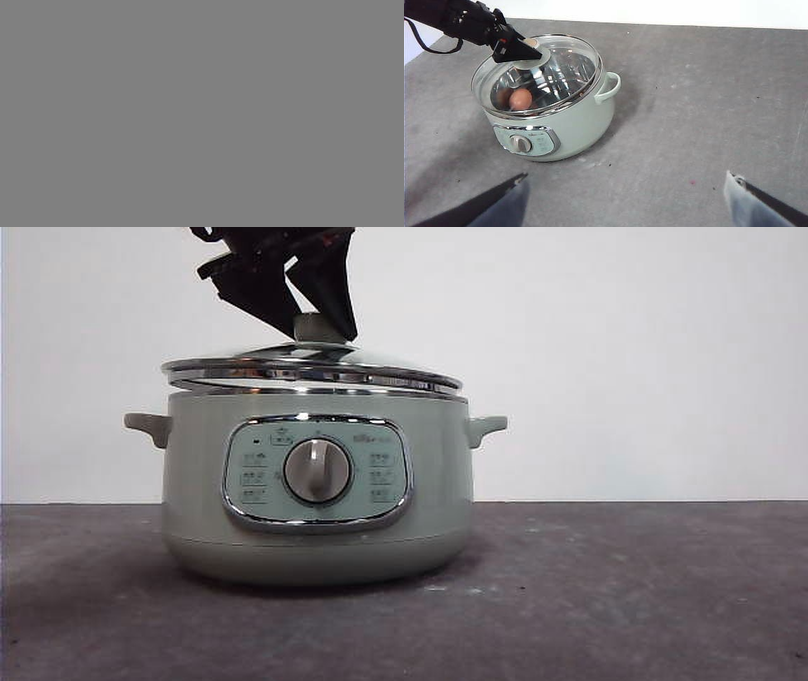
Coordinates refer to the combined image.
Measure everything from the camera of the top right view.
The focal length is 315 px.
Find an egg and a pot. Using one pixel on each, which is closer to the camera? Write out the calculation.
Egg: pixel (521, 99), depth ~ 63.8 cm
Pot: pixel (572, 132), depth ~ 55.7 cm
Depths: 55.7 < 63.8
Answer: pot
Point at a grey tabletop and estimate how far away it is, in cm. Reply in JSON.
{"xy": [719, 107], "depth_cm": 66.0}
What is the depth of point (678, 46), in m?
0.833
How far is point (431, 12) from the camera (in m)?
0.429
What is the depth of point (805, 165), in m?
0.539
